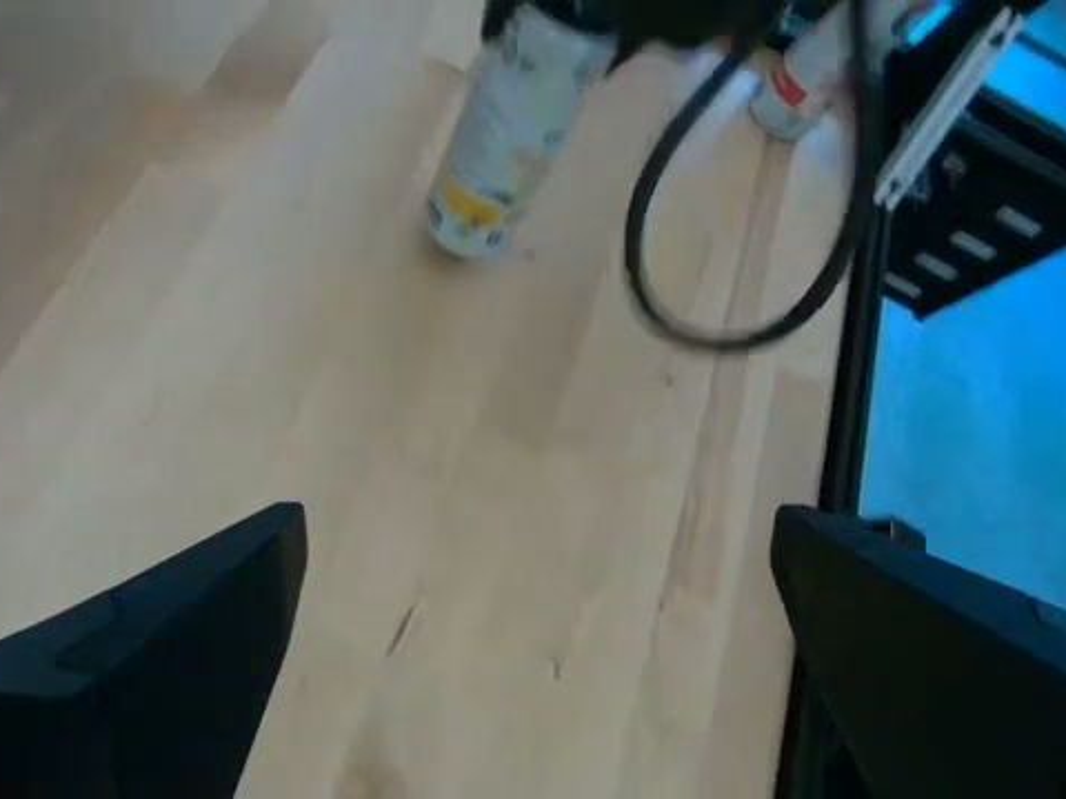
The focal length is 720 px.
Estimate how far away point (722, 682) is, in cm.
41.4
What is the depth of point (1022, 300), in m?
1.88
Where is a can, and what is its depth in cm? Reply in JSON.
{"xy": [545, 58], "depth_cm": 32.6}
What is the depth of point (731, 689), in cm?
41.5
